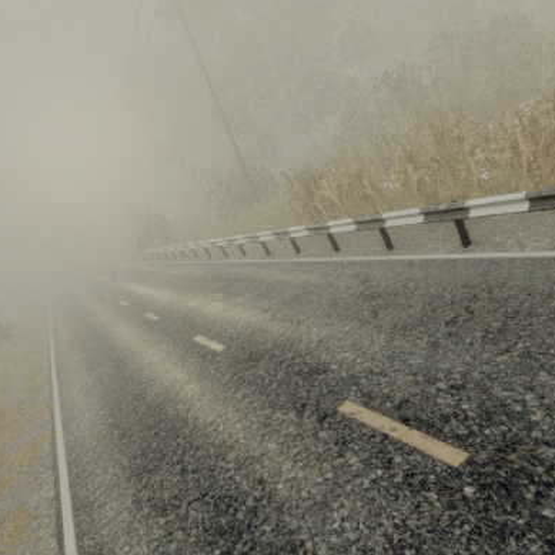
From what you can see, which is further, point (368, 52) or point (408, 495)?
point (368, 52)

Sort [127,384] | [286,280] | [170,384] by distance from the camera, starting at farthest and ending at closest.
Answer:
[286,280] → [127,384] → [170,384]

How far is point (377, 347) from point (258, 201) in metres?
22.0

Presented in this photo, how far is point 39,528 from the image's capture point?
6710mm

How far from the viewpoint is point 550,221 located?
7660mm

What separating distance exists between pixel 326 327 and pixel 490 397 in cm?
348

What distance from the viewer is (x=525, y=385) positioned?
4.23 m

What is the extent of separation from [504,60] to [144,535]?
89.4ft

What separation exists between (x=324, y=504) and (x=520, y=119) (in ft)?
24.0

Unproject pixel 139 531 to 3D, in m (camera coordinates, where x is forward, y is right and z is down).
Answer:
(5.12, -1.66, 3.05)

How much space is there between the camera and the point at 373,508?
376 centimetres

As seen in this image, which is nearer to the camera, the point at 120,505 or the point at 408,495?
the point at 408,495

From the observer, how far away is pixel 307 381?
20.4 ft

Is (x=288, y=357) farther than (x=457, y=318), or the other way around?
(x=288, y=357)

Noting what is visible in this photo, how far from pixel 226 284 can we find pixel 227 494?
9258 millimetres

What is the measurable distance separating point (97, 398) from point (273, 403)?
596 cm

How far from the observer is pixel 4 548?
6604 millimetres

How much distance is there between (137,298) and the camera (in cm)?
1930

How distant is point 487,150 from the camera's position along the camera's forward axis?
12146mm

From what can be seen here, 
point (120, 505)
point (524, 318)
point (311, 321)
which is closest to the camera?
point (524, 318)

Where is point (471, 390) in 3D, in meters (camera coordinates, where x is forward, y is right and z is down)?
(4.52, 1.94, 1.15)

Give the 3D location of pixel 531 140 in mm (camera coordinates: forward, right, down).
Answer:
(8317, 4380, -2305)
